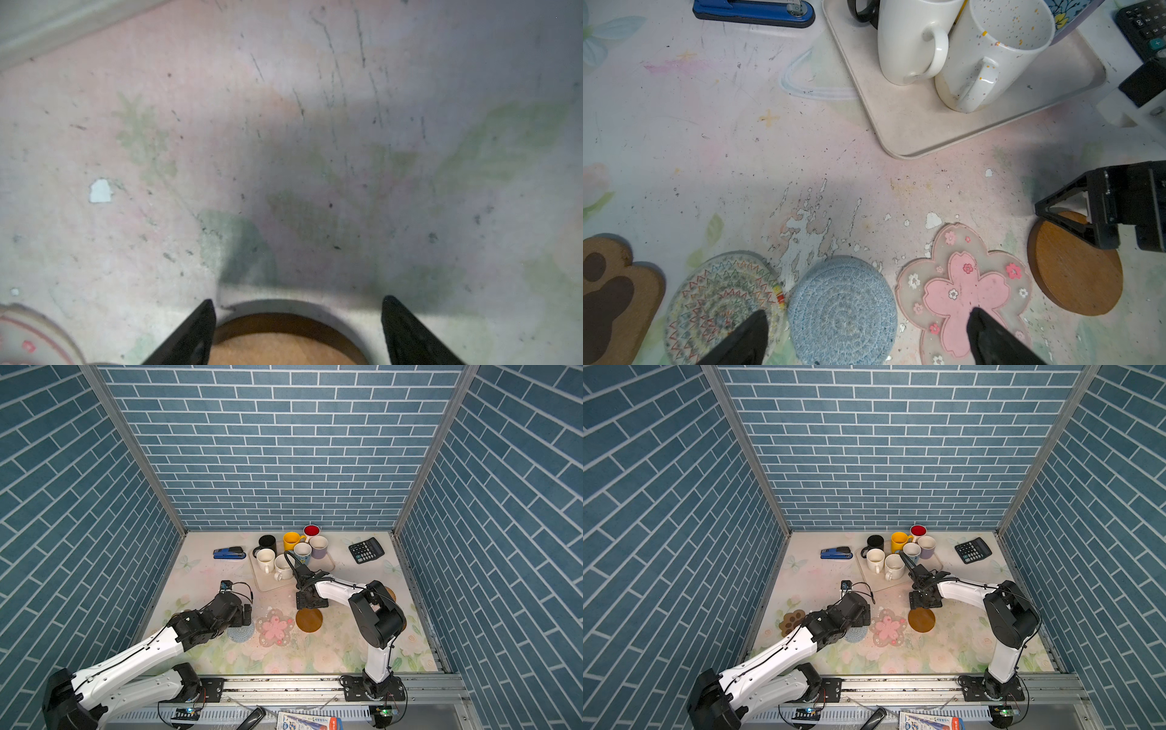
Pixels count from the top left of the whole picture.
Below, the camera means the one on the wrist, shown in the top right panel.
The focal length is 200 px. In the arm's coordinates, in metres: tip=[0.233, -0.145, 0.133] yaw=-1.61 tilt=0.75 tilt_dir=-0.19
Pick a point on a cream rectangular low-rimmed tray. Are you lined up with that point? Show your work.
Cream rectangular low-rimmed tray: at (914, 148)
Where the gripper would land if lowered vertically: (849, 284)
Error right in the picture ≈ 0.080 m
Error up in the picture ≈ 0.148 m
Picture right, in the arm's axes = (cos(yaw), sin(yaw)) = (cos(-1.61), sin(-1.61)) = (-0.039, -0.999)
Picture up, in the arm's axes = (-sin(yaw), cos(yaw)) = (0.999, -0.039)
Move = error right * picture right + error up * picture up = 0.080 * (-0.039, -0.999) + 0.148 * (0.999, -0.039) = (0.145, -0.086) m
Target = tip + move = (0.233, -0.145) + (0.145, -0.086) = (0.378, -0.231) m
Length of the move = sqrt(0.145^2 + (-0.086)^2) = 0.169 m
Lined up (within 0.02 m)? 0.169 >= 0.02, so no
